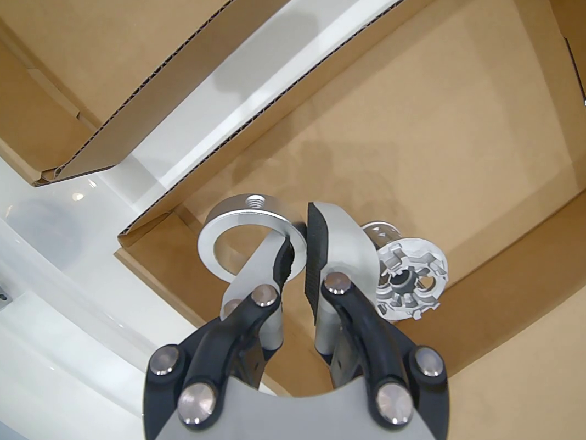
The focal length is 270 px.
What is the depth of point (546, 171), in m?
0.207
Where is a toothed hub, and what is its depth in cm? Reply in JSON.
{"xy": [410, 277], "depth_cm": 17.2}
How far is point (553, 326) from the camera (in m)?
0.172
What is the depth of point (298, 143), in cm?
18.8
